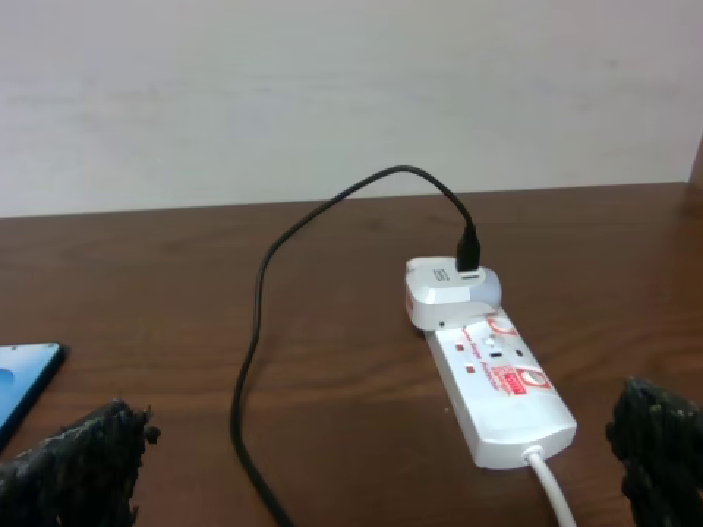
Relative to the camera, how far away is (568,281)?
0.437 m

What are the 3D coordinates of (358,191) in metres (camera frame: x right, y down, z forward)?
(0.009, -0.092, 0.606)

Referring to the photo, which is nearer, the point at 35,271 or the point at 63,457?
the point at 63,457

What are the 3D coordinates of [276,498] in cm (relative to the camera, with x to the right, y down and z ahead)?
(-4.0, 12.6, 25.6)

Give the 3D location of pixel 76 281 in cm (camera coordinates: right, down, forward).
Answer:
(-25.0, 1.7, 43.5)

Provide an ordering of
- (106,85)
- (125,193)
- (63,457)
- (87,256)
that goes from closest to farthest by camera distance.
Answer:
1. (63,457)
2. (87,256)
3. (106,85)
4. (125,193)

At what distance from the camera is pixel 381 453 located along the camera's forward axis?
0.280 m

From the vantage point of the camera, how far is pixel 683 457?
7.4 centimetres

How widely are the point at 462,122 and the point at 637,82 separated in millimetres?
225

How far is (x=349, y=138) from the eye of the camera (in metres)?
0.581

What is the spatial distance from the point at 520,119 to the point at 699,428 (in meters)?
0.579

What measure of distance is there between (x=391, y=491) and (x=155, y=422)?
153 millimetres

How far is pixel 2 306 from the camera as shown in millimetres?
403

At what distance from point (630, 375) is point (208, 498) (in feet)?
0.954

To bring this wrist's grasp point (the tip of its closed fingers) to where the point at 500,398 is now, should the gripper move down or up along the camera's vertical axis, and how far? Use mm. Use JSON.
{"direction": "down", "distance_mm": 47}

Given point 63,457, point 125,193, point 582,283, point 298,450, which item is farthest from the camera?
point 125,193

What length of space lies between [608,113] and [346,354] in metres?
0.485

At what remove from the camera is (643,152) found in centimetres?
62.6

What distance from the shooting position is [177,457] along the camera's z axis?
0.914 ft

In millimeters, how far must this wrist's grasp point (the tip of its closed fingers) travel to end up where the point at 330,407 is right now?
224

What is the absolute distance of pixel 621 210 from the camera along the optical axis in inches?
22.58

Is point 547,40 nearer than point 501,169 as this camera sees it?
Yes

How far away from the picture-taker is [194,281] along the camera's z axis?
1.430 ft

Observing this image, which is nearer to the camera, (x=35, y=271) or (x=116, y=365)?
(x=116, y=365)

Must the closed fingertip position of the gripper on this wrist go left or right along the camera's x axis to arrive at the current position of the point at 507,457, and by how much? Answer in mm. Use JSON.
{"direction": "right", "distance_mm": 86}

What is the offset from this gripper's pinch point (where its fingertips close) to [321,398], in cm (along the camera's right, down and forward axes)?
(-2.1, 5.6, 22.3)

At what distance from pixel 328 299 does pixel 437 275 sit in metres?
0.111
